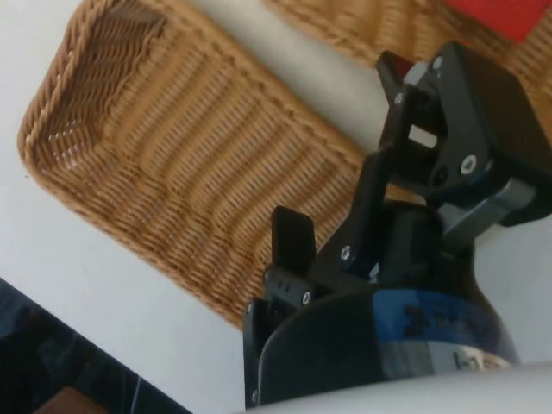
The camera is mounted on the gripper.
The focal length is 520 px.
Which is closer: pixel (x=66, y=363), pixel (x=109, y=279)?
pixel (x=109, y=279)
Roughly how far is pixel (x=162, y=30) from pixel (x=109, y=279) in the actual scene, in cm? Leave out the unit.
28.5
Measured from the camera, is pixel (x=180, y=370) farther than pixel (x=241, y=72)? Return a boolean.
true
Depth estimate for pixel (x=72, y=339), please. (in cm) Leave out the unit.
186.2
Say which is more distant from the camera: pixel (x=43, y=329) or pixel (x=162, y=30).
pixel (x=43, y=329)
need distance pixel (x=66, y=363) to pixel (x=241, y=72)
(in cm) Leave out the unit.
191.6
